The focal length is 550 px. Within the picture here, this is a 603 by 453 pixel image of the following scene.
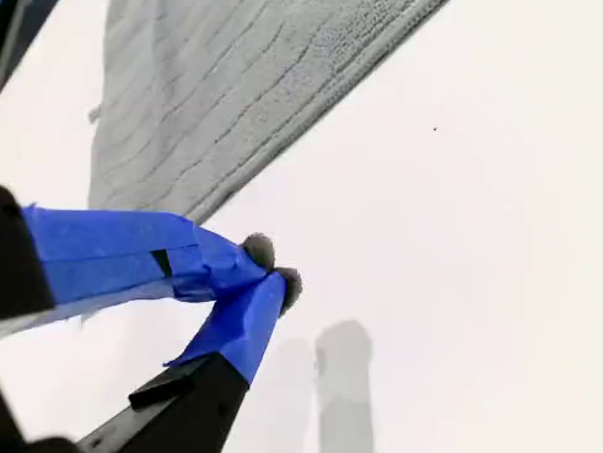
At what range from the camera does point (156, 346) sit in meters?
0.235

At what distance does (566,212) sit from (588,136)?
1.7 centimetres

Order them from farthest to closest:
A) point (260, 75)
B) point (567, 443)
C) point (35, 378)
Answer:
point (35, 378) > point (260, 75) > point (567, 443)

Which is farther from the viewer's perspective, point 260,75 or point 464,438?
point 260,75

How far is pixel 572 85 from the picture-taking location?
124 mm

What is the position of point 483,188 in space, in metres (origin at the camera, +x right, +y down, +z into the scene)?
(0.045, -0.009, 0.134)

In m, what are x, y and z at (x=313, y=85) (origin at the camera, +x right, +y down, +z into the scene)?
(0.005, -0.052, 0.204)

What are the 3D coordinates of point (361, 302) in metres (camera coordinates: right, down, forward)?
(0.017, 0.021, 0.155)

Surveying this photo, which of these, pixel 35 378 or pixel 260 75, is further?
pixel 35 378

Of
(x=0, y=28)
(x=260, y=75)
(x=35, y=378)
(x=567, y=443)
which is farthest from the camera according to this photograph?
(x=0, y=28)

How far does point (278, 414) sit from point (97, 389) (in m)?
0.133

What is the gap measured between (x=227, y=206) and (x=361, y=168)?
0.073m

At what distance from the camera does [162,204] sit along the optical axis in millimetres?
271

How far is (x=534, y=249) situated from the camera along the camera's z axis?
0.120 m

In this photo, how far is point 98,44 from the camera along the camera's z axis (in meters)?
0.453

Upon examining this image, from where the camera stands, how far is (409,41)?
17.1cm

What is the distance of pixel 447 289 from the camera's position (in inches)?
5.28

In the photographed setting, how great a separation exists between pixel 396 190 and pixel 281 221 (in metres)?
0.051

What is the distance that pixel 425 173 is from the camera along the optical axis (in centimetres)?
15.0

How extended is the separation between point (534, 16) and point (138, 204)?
0.718 ft

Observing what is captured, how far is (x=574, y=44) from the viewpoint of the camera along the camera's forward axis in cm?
12.7

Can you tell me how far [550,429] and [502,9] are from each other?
0.105m

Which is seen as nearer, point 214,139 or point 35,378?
point 214,139
